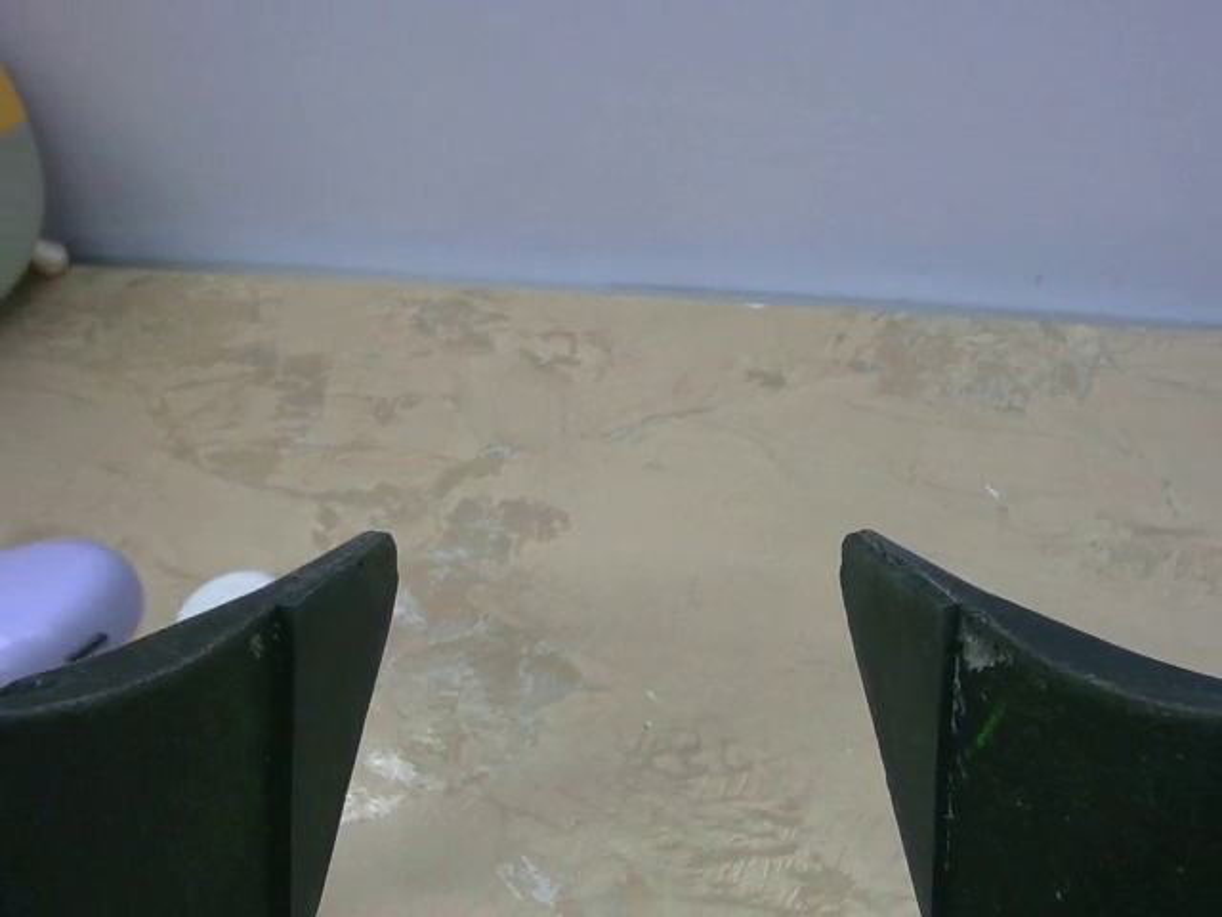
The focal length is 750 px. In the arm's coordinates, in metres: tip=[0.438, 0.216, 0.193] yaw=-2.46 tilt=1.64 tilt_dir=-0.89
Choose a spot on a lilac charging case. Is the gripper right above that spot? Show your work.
Lilac charging case: at (69, 593)
Where the gripper would land: (636, 831)
Offset right in the image: about -0.115 m
Offset up in the image: about -0.004 m
Image right, in the arm's axes = (cos(yaw), sin(yaw)) = (cos(-2.46), sin(-2.46)) = (-0.777, -0.630)
Image up, in the arm's axes = (-sin(yaw), cos(yaw)) = (0.630, -0.777)
Move = offset right * image right + offset up * image up = -0.115 * (-0.777, -0.630) + (-0.004) * (0.630, -0.777) = (0.087, 0.076) m
Target = tip + move = (0.438, 0.216) + (0.087, 0.076) = (0.525, 0.292) m
Distance to move = sqrt(0.087^2 + 0.076^2) = 0.116 m
Lined up (within 0.02 m)? 0.116 >= 0.02, so no
